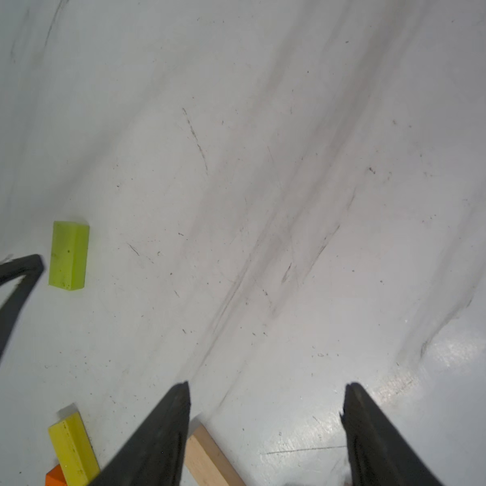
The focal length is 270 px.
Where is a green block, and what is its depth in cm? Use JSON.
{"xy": [70, 233], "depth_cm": 25.8}
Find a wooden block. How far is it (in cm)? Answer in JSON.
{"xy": [208, 464], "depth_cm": 22.2}
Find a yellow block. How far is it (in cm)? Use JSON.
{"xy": [70, 441], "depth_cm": 26.4}
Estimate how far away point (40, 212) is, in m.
0.285
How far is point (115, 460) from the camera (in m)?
0.064
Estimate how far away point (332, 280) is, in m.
0.205
